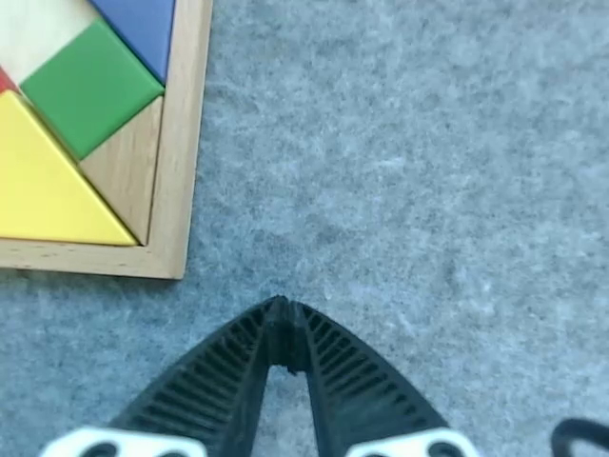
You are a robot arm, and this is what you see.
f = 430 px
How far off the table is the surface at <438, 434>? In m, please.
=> Approximately 0.055 m.
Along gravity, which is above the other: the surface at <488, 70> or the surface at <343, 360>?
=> The surface at <343, 360>.
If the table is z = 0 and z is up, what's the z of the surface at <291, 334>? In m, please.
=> Approximately 0.020 m.
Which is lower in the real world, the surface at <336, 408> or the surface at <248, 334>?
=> The surface at <248, 334>.
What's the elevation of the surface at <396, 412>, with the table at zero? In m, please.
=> Approximately 0.049 m.
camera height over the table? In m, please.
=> Approximately 0.137 m.
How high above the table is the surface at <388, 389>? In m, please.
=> Approximately 0.043 m.
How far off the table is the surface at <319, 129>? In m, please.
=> Approximately 0.000 m.
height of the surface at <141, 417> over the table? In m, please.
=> Approximately 0.053 m.
